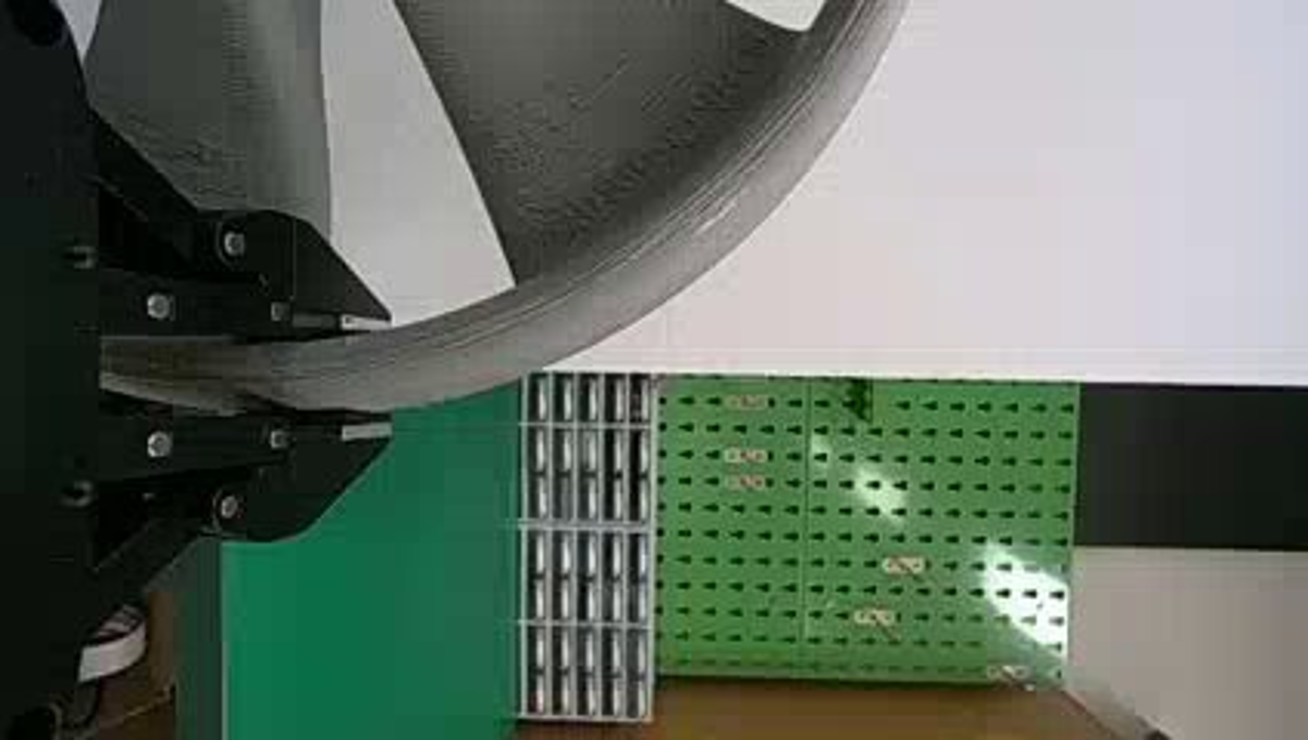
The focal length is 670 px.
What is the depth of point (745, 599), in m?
1.241
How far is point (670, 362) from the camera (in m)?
0.357
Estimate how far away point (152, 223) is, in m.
0.105
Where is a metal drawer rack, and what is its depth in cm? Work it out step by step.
Pixel: (587, 541)
Edge pixels: (519, 546), (651, 549)
Size in pixels = √((651 - 519)² + (549 - 546)²) = 132 px
Real size ≈ 21.7 cm
Distance = focal length × real size / size in pixels = 670 × 21.7 / 132 = 110.1 cm
